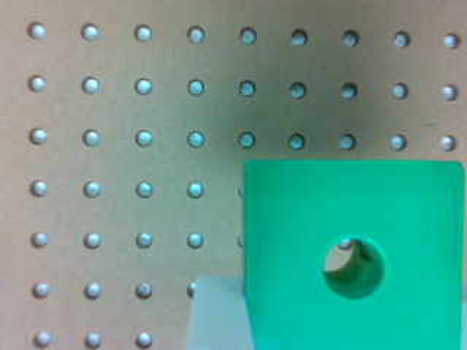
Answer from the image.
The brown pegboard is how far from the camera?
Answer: around 21.9 cm
